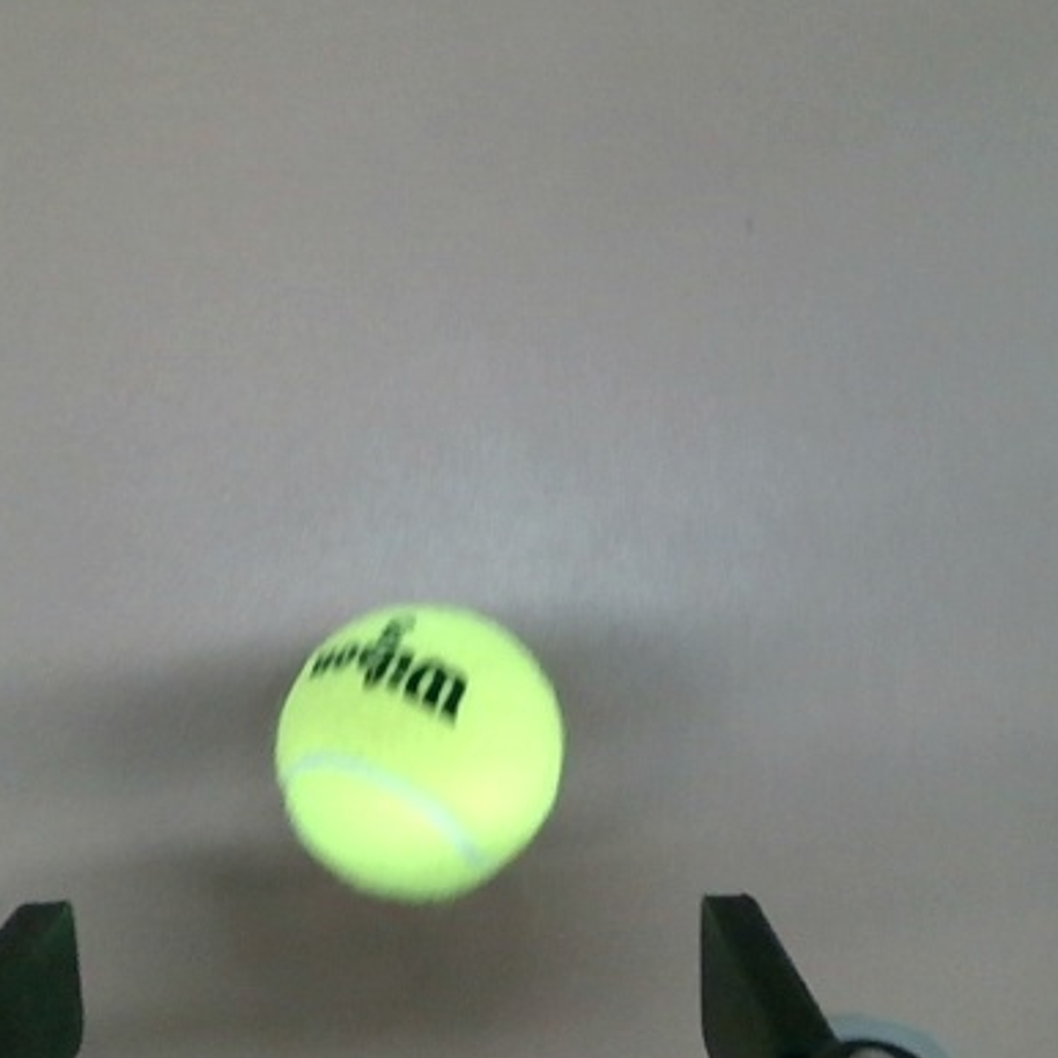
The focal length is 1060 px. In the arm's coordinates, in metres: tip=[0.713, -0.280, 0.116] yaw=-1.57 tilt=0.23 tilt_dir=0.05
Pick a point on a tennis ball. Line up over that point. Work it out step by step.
Tennis ball: pixel (415, 746)
Where the gripper would land: (417, 840)
Gap right in the image ≈ 0.000 m
Gap up in the image ≈ 0.022 m
Image right, in the arm's axes = (cos(yaw), sin(yaw)) = (cos(-1.57), sin(-1.57)) = (0.001, -1.000)
Image up, in the arm's axes = (-sin(yaw), cos(yaw)) = (1.000, 0.001)
Move = gap right × image right + gap up × image up = 0.000 × (0.001, -1.000) + 0.022 × (1.000, 0.001) = (0.022, 0.000) m
Target = tip + move = (0.713, -0.280) + (0.022, 0.000) = (0.735, -0.280) m
Distance to move = √(0.022² + 0.000²) = 0.022 m
Lined up before moving (within 0.02 m)? 0.022 ≥ 0.02, so no
